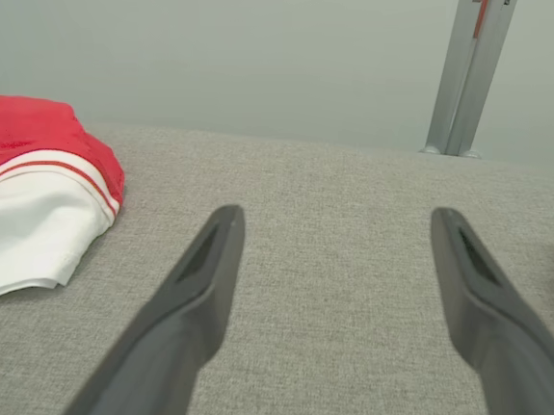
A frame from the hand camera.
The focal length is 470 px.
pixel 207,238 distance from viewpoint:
9.6 centimeters
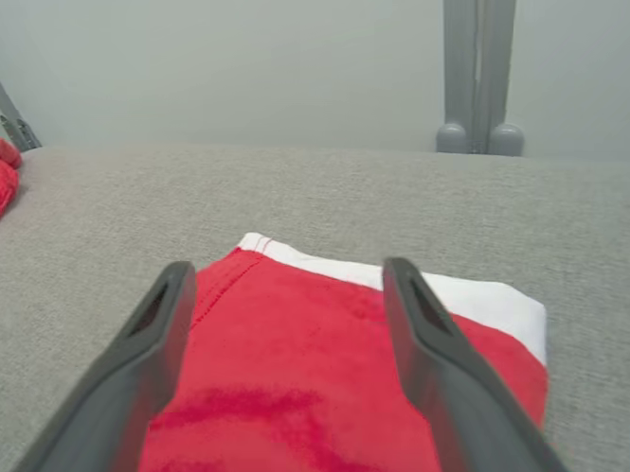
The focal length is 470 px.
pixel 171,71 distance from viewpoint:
77.5 centimeters
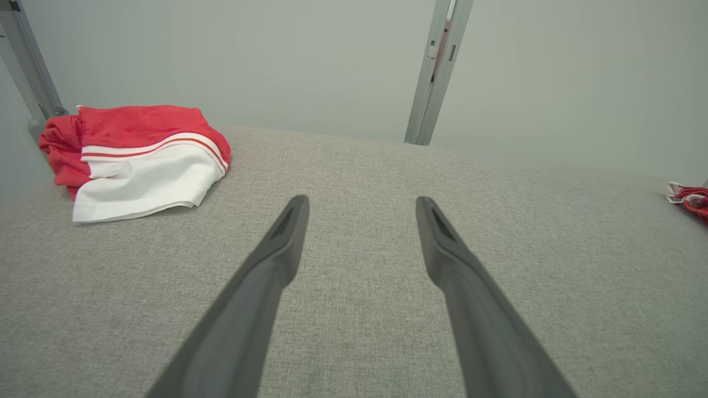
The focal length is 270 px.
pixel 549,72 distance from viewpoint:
65.4 centimeters
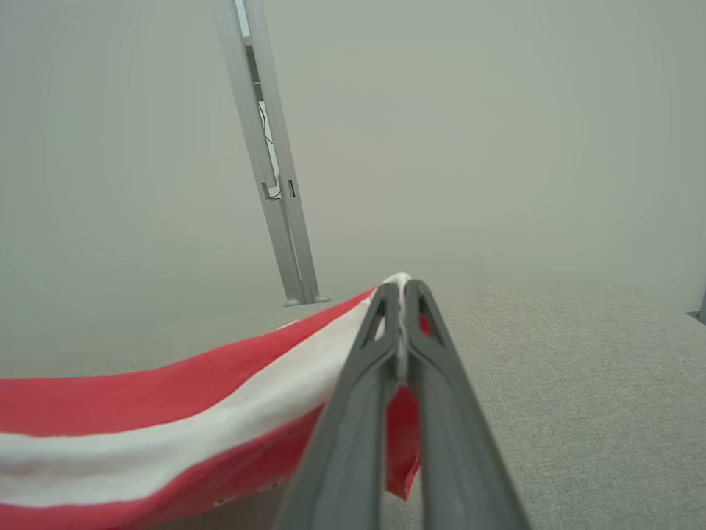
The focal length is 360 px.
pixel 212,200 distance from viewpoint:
76.5 centimeters
